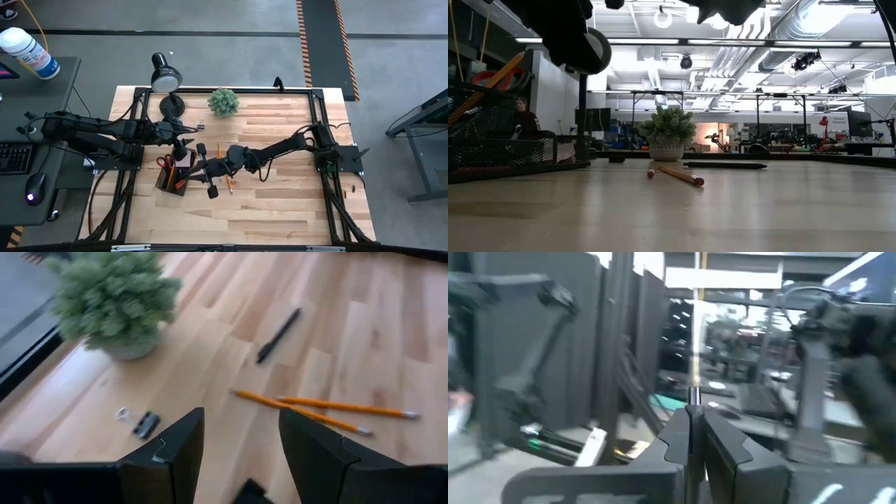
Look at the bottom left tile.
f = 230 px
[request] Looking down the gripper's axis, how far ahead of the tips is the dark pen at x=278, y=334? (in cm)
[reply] Close to 27.8 cm.
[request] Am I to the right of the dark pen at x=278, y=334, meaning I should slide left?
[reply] Nope
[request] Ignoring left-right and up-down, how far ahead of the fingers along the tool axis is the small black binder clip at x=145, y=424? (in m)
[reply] 0.149 m in the pointing direction.
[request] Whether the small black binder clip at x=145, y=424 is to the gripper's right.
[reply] Nope
